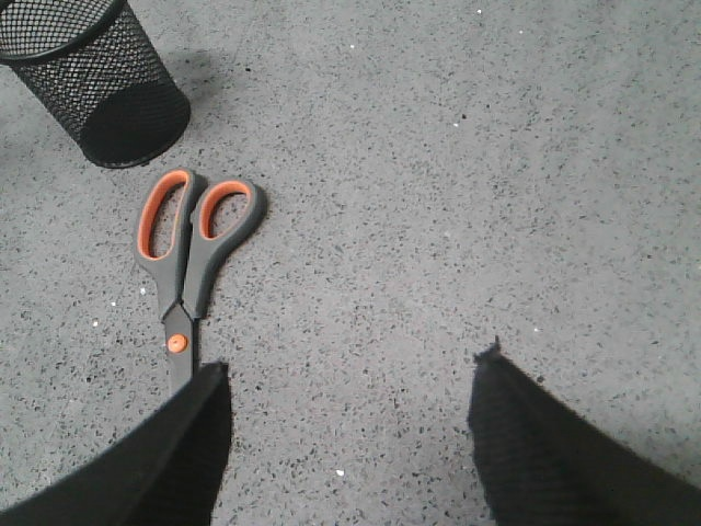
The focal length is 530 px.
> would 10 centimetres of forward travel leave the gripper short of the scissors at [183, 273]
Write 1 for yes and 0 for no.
1
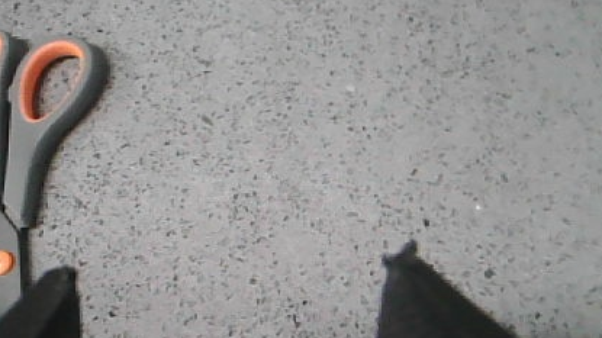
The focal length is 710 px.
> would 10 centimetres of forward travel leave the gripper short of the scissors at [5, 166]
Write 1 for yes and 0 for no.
1
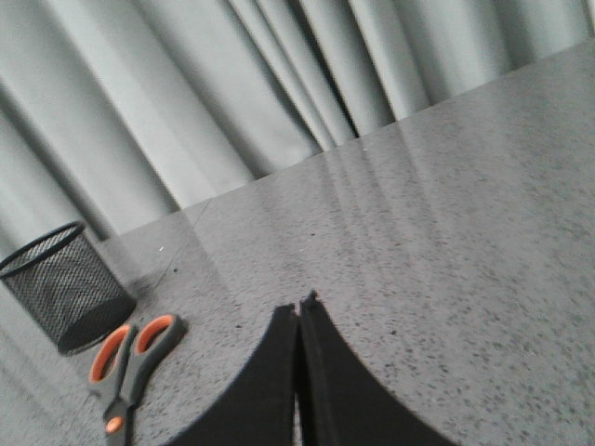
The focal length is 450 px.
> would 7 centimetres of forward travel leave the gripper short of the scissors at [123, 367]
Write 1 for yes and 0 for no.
1
